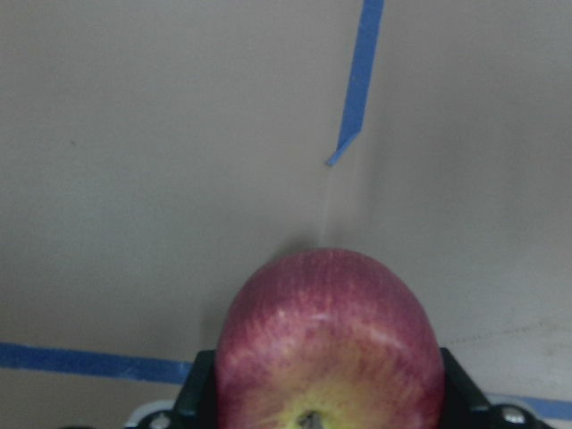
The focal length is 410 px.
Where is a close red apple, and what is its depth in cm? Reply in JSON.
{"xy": [328, 348], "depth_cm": 12.7}
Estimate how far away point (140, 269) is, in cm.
17.4
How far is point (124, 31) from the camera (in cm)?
17.1
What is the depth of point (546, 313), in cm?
20.2
